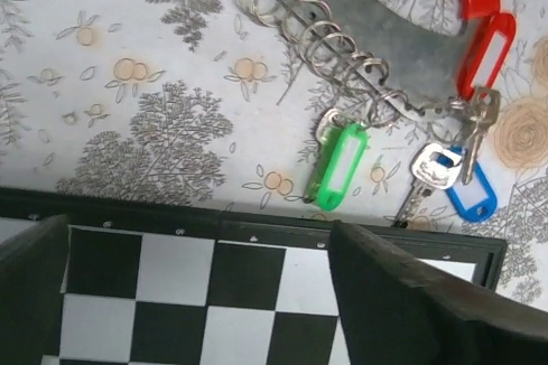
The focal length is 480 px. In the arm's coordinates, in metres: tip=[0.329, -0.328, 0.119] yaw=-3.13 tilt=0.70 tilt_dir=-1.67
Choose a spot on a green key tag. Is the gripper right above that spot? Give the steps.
Green key tag: pixel (351, 148)
Where the gripper would land: (185, 173)
Gap right in the image ≈ 0.086 m
Gap up in the image ≈ 0.013 m
Image right, in the arm's axes = (cos(yaw), sin(yaw)) = (cos(-3.13), sin(-3.13)) = (-1.000, -0.012)
Image up, in the arm's axes = (-sin(yaw), cos(yaw)) = (0.012, -1.000)
Move = gap right × image right + gap up × image up = 0.086 × (-1.000, -0.012) + 0.013 × (0.012, -1.000) = (-0.086, -0.014) m
New position = tip + move = (0.329, -0.328) + (-0.086, -0.014) = (0.243, -0.342) m
Length of the move = √((-0.086)² + (-0.014)²) = 0.087 m
Lined up (within 0.02 m)? 0.087 ≥ 0.02, so no
